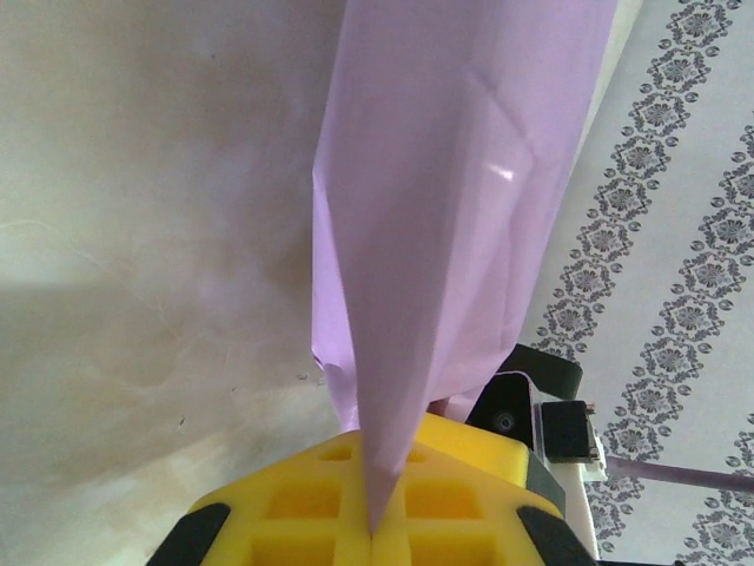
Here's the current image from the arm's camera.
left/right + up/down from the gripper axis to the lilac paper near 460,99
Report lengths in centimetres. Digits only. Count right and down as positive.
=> +1.3, -6.7
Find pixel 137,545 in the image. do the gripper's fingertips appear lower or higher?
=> higher
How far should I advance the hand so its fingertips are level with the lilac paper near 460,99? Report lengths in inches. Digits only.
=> 0.3
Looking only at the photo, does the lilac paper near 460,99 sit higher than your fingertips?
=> yes
